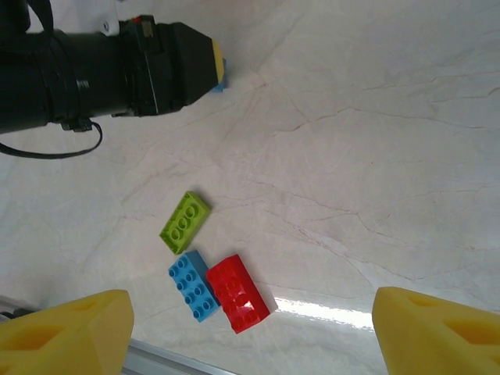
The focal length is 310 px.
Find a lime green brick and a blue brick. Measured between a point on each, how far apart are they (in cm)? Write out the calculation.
Lime green brick: at (191, 212), depth: about 32.2 cm
Blue brick: at (188, 271), depth: about 30.9 cm
Gap in the image plane: about 5.8 cm
Depth gap = 32.2 - 30.9 = 1.3 cm
Straight-line distance = sqrt(gap in the image plane^2 + depth gap^2) = sqrt(5.8^2 + 1.3^2) = 5.9 cm
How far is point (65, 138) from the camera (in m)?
0.453
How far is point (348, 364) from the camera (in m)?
0.248
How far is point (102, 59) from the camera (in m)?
0.200
